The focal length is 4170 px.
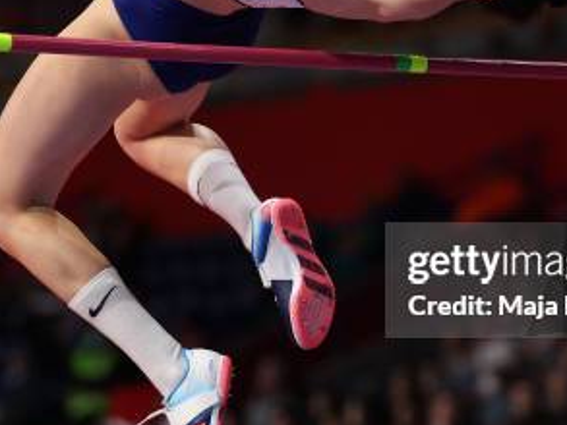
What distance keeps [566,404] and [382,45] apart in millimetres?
10739

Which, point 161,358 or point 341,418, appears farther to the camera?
point 341,418

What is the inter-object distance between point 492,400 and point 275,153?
1170 cm

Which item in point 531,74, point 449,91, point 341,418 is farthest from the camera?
point 449,91

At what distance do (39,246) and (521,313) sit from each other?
7.48 feet

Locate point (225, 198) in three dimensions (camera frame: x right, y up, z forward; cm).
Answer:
(-16, 4, 1118)

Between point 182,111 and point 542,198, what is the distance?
1659cm

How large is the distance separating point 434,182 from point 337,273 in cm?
198

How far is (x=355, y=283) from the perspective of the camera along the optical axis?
28.8m

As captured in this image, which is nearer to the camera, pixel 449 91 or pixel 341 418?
pixel 341 418

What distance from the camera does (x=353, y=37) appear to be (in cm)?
3298

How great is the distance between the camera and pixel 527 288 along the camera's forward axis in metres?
12.4

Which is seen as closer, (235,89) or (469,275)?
(469,275)

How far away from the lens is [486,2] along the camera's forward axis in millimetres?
10908

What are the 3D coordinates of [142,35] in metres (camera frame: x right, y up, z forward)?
(-0.36, 0.45, 10.62)

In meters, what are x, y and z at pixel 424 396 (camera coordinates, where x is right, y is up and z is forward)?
(0.81, -1.05, 23.77)

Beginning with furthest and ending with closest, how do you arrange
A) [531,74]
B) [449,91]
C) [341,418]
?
1. [449,91]
2. [341,418]
3. [531,74]

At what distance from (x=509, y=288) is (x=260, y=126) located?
2179 centimetres

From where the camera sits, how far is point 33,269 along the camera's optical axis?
35.2 feet

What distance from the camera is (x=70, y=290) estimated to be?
1067cm

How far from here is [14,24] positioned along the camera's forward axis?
133 feet

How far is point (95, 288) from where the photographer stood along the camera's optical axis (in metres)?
10.7

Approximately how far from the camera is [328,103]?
109 ft
